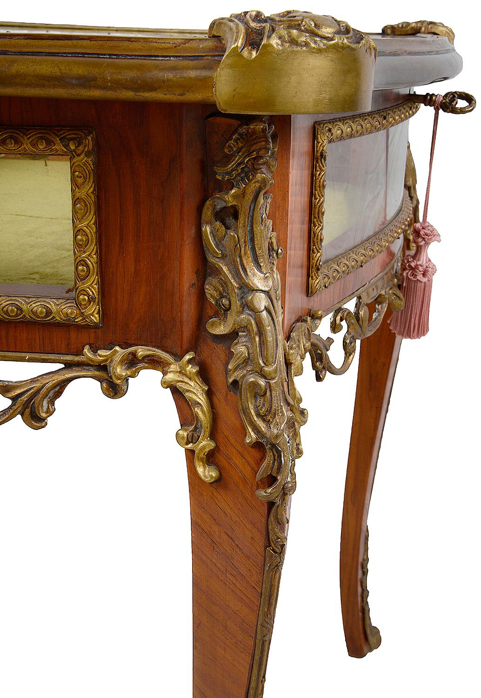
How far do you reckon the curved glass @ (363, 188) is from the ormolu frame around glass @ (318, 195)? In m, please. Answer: 0.13 m
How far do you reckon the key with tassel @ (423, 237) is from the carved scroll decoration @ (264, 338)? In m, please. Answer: 0.43 m
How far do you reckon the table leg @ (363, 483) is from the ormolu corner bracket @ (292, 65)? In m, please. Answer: 0.82 m
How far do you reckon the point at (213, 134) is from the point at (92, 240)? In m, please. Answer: 0.13 m
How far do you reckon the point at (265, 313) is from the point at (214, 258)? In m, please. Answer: 0.06 m
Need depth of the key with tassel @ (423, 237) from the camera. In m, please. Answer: 1.71 m
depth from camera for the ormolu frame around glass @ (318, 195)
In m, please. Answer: 1.39 m
